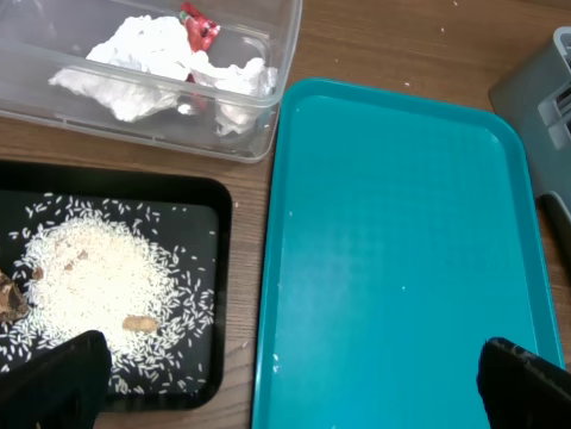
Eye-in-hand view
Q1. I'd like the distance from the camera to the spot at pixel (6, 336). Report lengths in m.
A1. 0.302 m

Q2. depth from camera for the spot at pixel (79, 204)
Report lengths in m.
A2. 0.350 m

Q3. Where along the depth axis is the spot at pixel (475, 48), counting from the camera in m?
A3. 0.538 m

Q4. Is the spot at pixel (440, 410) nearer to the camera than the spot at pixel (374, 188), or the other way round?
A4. the spot at pixel (440, 410)

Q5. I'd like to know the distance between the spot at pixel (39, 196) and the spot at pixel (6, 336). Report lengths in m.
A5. 0.119 m

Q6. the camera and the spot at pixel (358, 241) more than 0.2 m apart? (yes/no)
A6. yes

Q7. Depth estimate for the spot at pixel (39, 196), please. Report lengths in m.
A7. 0.346 m

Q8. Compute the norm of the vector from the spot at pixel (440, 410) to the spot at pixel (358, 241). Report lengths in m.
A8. 0.171 m

